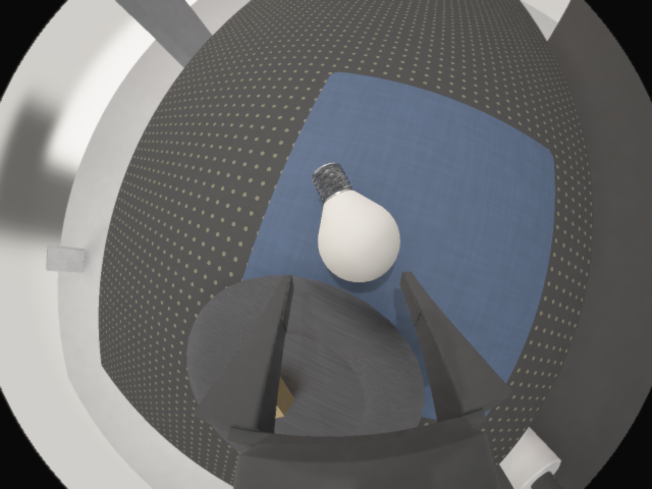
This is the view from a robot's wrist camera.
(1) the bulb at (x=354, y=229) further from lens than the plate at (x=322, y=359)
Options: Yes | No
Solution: No
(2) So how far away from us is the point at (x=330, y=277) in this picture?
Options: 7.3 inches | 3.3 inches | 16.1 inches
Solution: 7.3 inches
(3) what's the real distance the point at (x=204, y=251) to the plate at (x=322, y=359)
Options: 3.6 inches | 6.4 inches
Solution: 6.4 inches
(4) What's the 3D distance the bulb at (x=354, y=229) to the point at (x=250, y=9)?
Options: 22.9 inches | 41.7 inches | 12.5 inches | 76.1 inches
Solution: 22.9 inches
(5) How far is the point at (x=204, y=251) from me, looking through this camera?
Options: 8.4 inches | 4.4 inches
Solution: 8.4 inches
